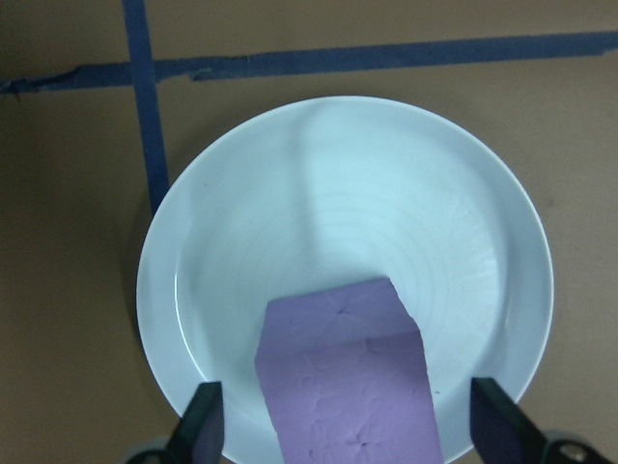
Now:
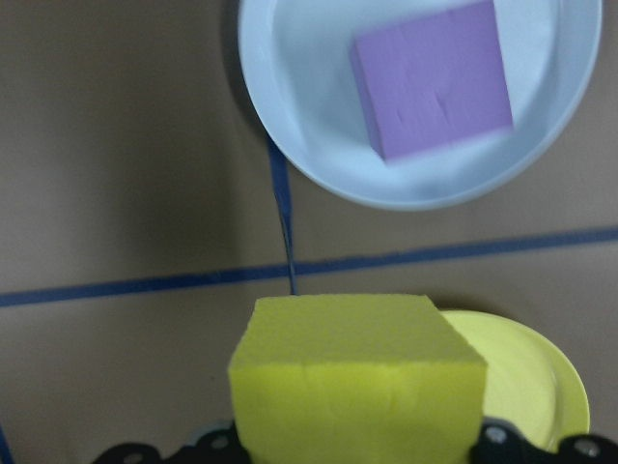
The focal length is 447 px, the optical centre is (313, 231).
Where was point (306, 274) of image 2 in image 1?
out of view
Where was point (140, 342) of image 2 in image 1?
out of view
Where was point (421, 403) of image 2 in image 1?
moved
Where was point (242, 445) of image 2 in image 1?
on the gripper
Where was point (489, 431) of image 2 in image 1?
on the gripper
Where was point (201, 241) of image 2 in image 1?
out of view
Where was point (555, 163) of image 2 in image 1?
hidden
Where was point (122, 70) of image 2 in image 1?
out of view
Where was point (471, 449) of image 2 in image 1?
on the gripper
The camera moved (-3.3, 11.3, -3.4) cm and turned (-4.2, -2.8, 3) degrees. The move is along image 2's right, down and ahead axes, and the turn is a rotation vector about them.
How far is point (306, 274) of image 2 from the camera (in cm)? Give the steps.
In image 1: out of view, so can't triangulate
Estimated depth ≈ 30.0 cm
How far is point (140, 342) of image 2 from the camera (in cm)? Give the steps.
In image 1: out of view, so can't triangulate
Estimated depth ≈ 31.4 cm
